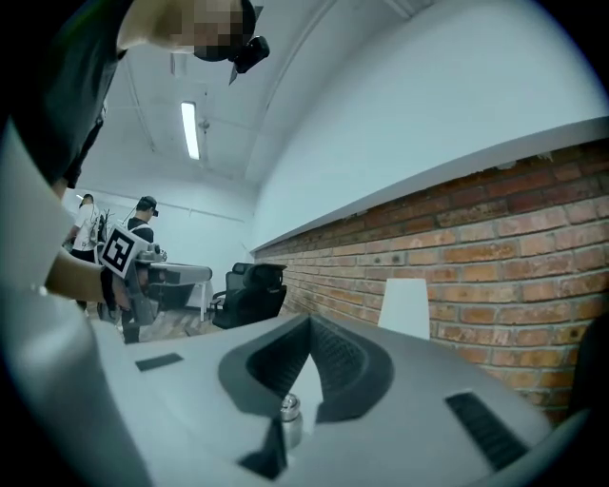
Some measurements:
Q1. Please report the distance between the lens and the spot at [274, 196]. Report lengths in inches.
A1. It's roughly 74.5 inches from the lens.

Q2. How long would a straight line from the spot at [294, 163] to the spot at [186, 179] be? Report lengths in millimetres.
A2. I get 3082 millimetres.

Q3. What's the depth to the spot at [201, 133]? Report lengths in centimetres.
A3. Its depth is about 183.6 centimetres.

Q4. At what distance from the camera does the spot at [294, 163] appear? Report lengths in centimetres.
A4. The depth is 142.9 centimetres.

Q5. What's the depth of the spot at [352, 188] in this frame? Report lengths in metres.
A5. 0.599 metres from the camera.

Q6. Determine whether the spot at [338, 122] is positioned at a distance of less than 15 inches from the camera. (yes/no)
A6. no

